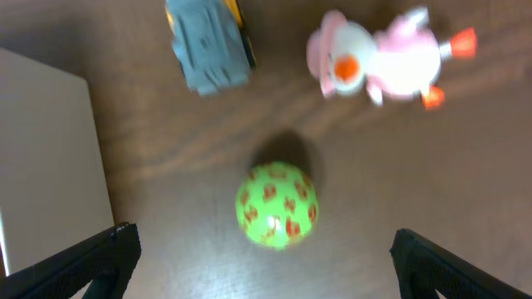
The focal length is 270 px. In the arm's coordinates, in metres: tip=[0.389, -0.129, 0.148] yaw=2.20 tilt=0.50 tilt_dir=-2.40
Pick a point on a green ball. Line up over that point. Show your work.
Green ball: pixel (278, 210)
Where the gripper would land: (272, 208)
Gap right in the image ~ 0.004 m
Gap up in the image ~ -0.001 m
Image right, in the arm's axes = (cos(yaw), sin(yaw)) = (cos(2.20), sin(2.20)) = (-0.589, 0.808)
Image up, in the arm's axes = (-sin(yaw), cos(yaw)) = (-0.808, -0.589)
Move = gap right * image right + gap up * image up = 0.004 * (-0.589, 0.808) + (-0.001) * (-0.808, -0.589) = (-0.002, 0.004) m
New position = tip + move = (0.389, -0.129) + (-0.002, 0.004) = (0.387, -0.125) m
Length of the move = sqrt((-0.002)**2 + 0.004**2) = 0.004 m
Already lined up (within 0.02 m)? 0.004 < 0.02, so yes
